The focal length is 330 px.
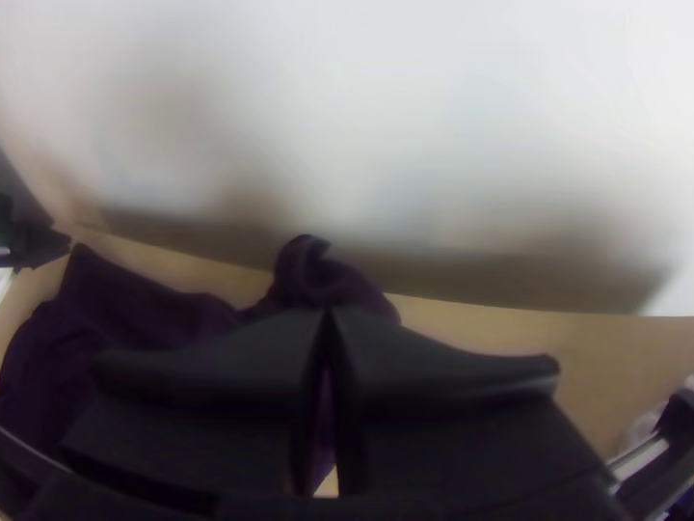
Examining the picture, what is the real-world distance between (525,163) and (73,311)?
590 millimetres

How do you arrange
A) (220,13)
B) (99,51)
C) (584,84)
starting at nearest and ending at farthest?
(584,84)
(220,13)
(99,51)

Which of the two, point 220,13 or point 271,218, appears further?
point 271,218

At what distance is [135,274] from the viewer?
36.5 cm

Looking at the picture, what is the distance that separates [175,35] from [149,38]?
4.2 centimetres

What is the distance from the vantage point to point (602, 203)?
28.0cm

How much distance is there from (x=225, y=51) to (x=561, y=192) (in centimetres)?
37.5

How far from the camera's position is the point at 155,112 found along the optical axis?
35.0 cm

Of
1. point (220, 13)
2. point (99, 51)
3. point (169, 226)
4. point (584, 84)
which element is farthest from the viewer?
point (169, 226)

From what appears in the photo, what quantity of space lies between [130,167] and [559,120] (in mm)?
611

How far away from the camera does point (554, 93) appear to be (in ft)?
0.698

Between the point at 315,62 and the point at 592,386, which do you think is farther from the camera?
the point at 315,62

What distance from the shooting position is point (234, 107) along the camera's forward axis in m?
0.320

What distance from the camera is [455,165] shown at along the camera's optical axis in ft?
1.012

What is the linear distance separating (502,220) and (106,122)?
1.917 ft

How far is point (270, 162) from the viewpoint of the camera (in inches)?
14.79

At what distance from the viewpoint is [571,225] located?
1.048 feet

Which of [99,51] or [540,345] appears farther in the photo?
[99,51]

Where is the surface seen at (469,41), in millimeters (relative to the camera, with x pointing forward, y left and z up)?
(205, -100, 167)

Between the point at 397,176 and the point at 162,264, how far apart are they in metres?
0.309

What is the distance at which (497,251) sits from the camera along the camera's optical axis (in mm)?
389

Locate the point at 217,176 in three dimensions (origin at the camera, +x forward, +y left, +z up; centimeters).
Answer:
(42.2, 17.9, 11.4)

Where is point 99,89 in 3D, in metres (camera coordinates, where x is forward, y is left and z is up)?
(0.333, 0.361, 0.239)
